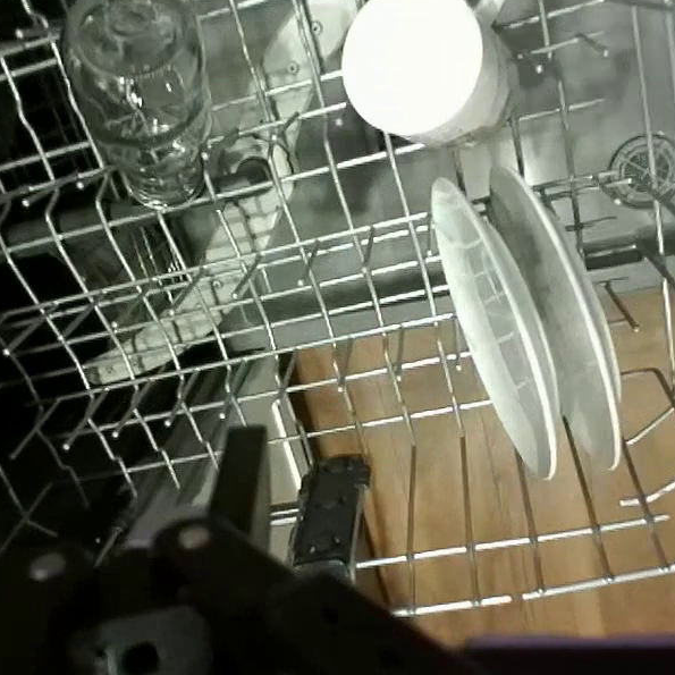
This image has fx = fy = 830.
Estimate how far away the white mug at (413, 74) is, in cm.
43.6
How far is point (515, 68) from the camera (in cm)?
52.2
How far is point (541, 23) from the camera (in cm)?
51.7
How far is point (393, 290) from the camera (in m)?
0.639
